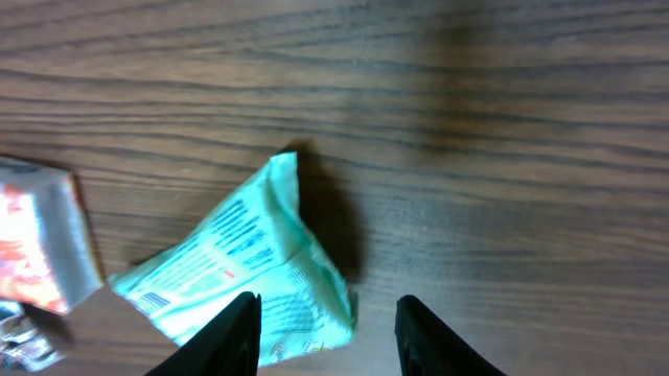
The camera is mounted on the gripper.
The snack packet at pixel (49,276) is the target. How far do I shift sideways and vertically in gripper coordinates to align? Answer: 13.7 cm to the left and 3.7 cm down
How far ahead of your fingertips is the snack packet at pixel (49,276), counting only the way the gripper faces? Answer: approximately 5.7 cm
